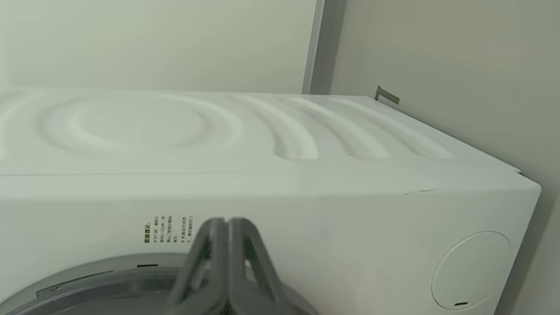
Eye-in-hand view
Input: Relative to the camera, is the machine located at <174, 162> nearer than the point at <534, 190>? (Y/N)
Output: Y
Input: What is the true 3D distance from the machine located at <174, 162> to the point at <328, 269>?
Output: Best guess: 177 mm.
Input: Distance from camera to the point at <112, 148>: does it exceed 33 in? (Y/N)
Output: N
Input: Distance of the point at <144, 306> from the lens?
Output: About 362 mm.
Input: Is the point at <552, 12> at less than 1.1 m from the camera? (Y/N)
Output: Y
